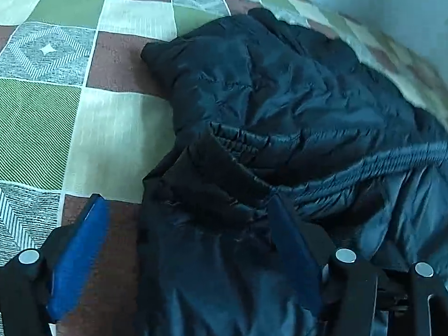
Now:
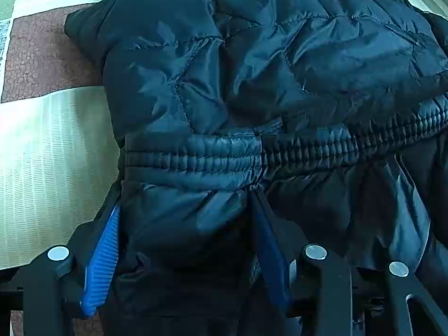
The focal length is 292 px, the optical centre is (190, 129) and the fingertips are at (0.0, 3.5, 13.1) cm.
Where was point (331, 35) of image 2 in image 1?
[325, 102]
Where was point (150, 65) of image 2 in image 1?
[206, 89]
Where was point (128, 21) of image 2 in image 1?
[196, 60]
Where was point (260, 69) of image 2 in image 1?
[273, 112]
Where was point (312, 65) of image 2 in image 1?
[307, 118]
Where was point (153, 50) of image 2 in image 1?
[209, 82]
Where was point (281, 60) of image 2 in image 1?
[287, 111]
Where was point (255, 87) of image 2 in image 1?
[268, 122]
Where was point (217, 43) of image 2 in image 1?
[249, 90]
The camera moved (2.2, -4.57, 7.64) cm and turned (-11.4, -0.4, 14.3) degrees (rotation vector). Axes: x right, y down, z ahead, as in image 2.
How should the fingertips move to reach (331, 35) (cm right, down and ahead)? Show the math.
Same point in image 1: (325, 102)
Lens distortion: too large to triangulate
Depth ~ 17.7 cm
Right of the camera ~ 9.7 cm
Down from the camera ~ -6.5 cm
From the fingertips = (right, down, depth) - fingertips = (9.7, -6.5, 17.7) - (0.0, 3.5, 13.1) = (9.7, -10.0, 4.6) cm
Is that point where the fingertips would close? no
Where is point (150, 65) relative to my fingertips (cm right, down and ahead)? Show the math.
Same point in image 1: (206, 89)
Lens distortion: small
Without the rotation = (206, 89) rotated by (11.4, 0.4, -14.3) degrees = (191, 25)
Parallax in x = 191 - 150 = 41 px
Pixels from centre = 191 - 190 = 1 px
Depth = (focal length * move right - pixels from centre * move ahead) / parallax = (292 * 2.2 - 1 * 7.64) / 41 = (642.4 - 7.64) / 41 = 634.76 / 41 = 15.5 cm
Right of the camera = (x - centre x) * depth / focal length = (150 - 190) * 15.5 / 292 = -2.1 cm
Down from the camera = (y - centre y) * depth / focal length = (65 - 129) * 15.5 / 292 = -3.4 cm
From the fingertips = (right, down, depth) - fingertips = (-2.1, -3.4, 15.5) - (0.0, 3.5, 13.1) = (-2.1, -6.9, 2.4) cm
Is that point where the fingertips would close? no
